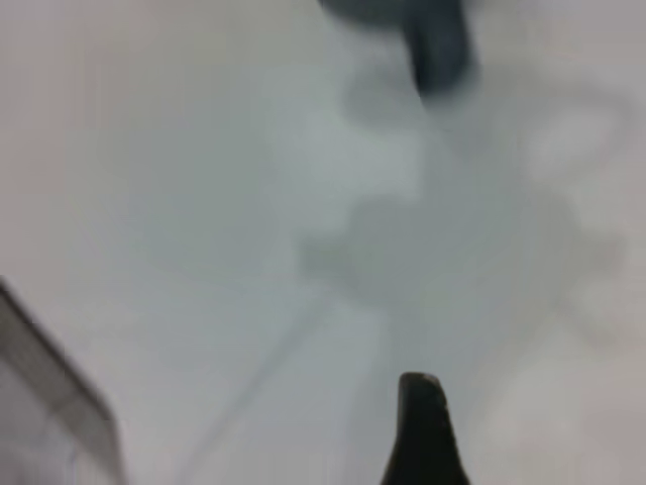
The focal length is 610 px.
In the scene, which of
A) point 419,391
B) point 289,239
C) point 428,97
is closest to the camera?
point 419,391

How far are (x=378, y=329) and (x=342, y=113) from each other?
0.372 feet

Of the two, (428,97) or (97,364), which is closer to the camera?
(428,97)

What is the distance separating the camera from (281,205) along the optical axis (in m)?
0.308

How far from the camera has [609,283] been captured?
0.312 metres

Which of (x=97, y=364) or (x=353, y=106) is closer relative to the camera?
(x=353, y=106)

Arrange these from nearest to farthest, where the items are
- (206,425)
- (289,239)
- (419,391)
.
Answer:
(419,391), (289,239), (206,425)

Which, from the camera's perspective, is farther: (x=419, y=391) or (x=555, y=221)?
(x=555, y=221)

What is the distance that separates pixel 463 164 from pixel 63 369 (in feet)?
0.781

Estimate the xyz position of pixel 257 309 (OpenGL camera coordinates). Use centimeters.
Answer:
(-3.1, -3.3, -32.4)

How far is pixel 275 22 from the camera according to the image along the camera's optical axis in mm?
287

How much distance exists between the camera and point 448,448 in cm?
9.7

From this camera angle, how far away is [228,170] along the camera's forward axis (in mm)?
305

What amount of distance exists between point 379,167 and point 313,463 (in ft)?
0.561

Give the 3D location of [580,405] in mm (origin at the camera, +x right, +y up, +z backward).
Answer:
(141, -85, -332)

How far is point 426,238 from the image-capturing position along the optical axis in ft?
1.016

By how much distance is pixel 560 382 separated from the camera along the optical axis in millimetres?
328

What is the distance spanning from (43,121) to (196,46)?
84mm

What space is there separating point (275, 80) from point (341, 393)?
168mm

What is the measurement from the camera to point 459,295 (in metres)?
0.317

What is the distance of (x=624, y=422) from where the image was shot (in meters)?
0.334

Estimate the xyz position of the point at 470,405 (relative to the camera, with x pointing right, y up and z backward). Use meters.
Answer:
(0.083, -0.086, -0.334)
